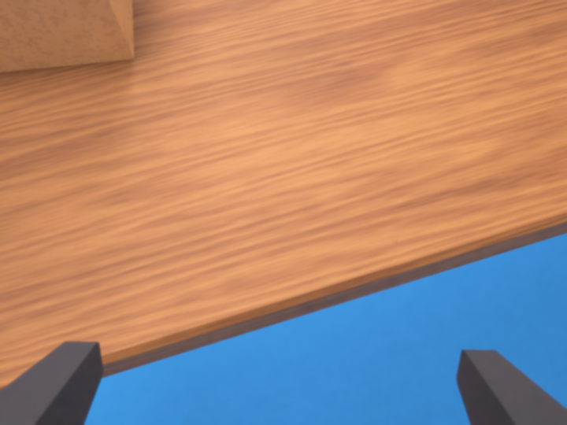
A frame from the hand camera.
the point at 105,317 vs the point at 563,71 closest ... the point at 105,317
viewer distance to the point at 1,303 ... 5.3 inches
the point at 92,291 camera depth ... 5.4 inches
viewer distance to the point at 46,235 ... 5.6 inches
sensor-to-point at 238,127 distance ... 6.0 inches
